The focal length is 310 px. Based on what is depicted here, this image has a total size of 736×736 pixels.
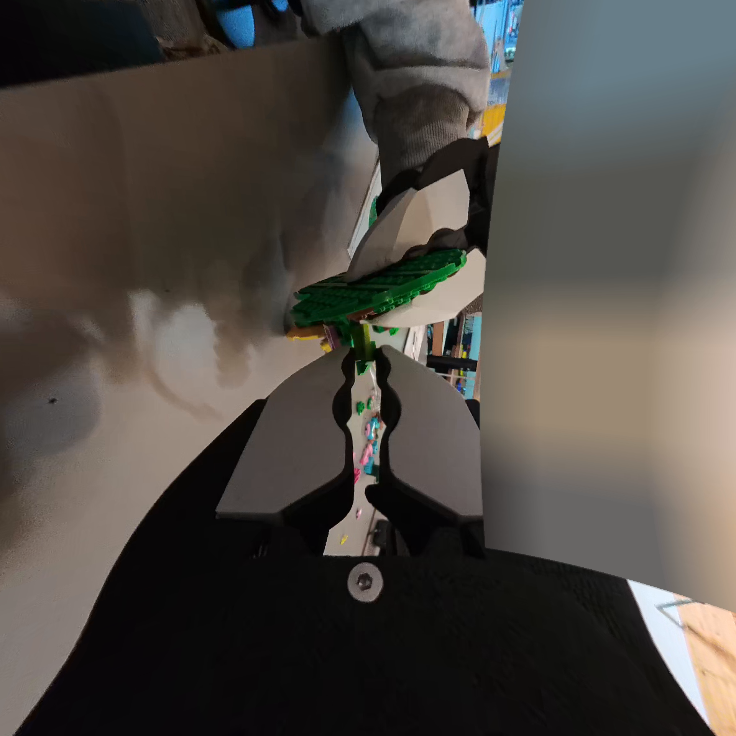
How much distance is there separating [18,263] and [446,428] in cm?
12.2

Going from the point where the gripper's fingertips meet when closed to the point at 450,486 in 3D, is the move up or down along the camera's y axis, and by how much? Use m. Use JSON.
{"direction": "down", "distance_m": 0.035}

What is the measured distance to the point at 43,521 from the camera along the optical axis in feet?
0.311

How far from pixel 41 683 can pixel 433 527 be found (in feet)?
0.463

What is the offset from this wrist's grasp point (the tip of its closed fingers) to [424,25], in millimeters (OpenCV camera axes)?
(37, -212, 54)

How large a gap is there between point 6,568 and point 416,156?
0.287 meters

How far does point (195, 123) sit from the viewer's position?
4.89 inches

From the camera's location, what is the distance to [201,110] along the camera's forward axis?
126mm

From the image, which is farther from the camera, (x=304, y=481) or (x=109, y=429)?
(x=109, y=429)

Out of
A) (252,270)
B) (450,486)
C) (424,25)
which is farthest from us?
(424,25)

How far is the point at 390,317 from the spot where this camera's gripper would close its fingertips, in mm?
19

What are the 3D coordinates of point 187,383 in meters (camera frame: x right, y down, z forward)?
(-0.080, 0.007, 0.138)

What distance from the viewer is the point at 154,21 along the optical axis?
0.748m

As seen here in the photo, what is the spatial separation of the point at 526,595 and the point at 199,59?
0.643ft

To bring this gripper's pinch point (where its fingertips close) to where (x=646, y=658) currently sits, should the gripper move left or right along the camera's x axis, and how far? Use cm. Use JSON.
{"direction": "right", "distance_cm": 4.1}

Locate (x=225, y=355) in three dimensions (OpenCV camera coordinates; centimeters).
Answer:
(-7.2, -0.6, 15.7)

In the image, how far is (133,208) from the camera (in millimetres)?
107

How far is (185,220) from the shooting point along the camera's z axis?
12.6cm

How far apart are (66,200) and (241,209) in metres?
0.076

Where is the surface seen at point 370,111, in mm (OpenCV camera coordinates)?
(2, -195, 235)

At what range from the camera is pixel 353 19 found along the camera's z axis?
19.9 cm

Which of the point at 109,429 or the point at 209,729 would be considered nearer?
the point at 209,729

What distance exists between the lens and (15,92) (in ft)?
0.253

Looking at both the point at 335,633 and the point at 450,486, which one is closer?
the point at 335,633

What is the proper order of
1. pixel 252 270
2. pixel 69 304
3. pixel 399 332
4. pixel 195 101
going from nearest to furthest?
pixel 69 304 < pixel 195 101 < pixel 252 270 < pixel 399 332

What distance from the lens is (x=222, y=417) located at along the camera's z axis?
16.2cm
